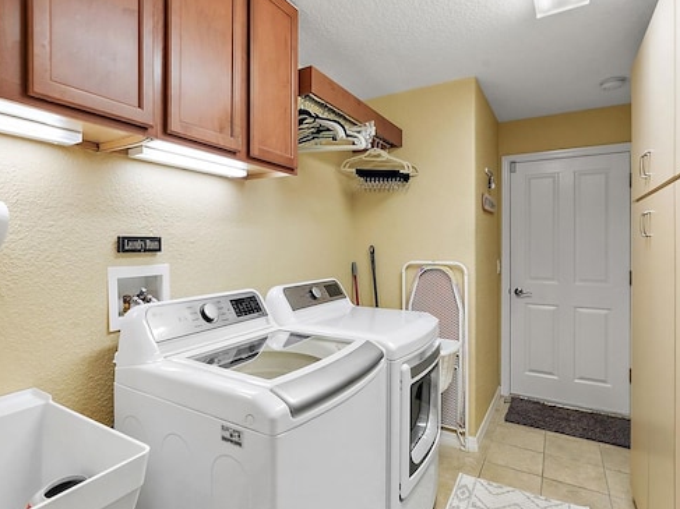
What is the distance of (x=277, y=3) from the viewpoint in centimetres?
172

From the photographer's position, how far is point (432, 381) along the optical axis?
2.03 metres

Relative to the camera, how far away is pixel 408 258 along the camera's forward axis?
3.03m

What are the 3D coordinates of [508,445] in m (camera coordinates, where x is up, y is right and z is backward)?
(-1.31, 1.14, -2.93)

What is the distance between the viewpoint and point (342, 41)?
2211mm

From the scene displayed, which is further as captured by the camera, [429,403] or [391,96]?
[391,96]

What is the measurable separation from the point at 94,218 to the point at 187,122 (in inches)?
18.3

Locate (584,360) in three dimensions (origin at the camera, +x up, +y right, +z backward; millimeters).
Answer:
(-885, 2010, -3640)

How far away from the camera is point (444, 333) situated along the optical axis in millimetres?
2888

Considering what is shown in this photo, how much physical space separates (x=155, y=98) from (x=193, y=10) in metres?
0.36

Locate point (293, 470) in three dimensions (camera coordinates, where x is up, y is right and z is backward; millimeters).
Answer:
(-544, -119, -1018)

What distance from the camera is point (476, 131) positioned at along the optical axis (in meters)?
2.85

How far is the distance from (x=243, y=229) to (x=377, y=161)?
1323 millimetres

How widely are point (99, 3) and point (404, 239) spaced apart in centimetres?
236

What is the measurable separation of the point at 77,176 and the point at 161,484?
39.5 inches

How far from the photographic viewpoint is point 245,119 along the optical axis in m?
1.56

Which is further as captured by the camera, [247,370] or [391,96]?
[391,96]

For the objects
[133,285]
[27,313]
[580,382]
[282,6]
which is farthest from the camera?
[580,382]

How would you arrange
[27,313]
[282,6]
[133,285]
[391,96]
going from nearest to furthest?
[27,313] < [133,285] < [282,6] < [391,96]

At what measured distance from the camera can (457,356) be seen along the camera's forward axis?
2824 millimetres

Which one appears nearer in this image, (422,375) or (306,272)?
(422,375)

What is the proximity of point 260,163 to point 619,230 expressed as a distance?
10.3ft

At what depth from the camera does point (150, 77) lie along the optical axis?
116 centimetres
